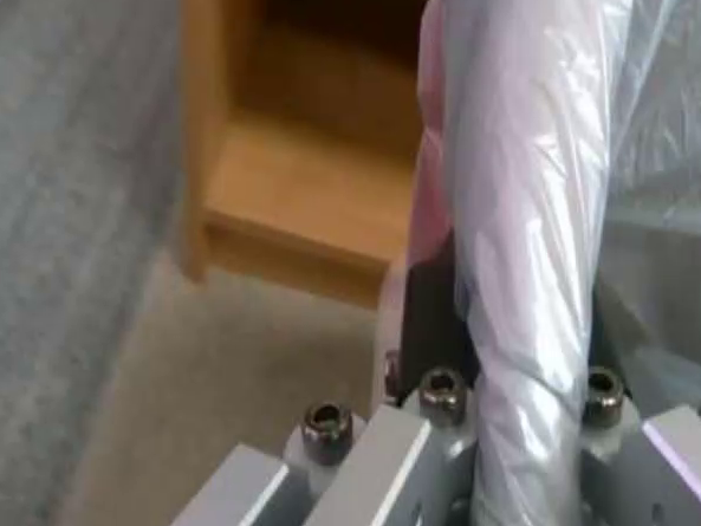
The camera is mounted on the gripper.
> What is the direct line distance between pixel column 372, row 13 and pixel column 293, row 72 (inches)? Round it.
Roughly 5 in.
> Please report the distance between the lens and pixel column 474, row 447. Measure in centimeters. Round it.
About 10 cm.
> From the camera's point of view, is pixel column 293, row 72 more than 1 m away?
no
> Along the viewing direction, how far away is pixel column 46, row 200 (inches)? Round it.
The camera is 20 in from pixel column 46, row 200.
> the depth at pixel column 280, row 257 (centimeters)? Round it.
It's about 48 cm away.
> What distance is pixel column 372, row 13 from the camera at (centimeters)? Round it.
That's 61 cm.
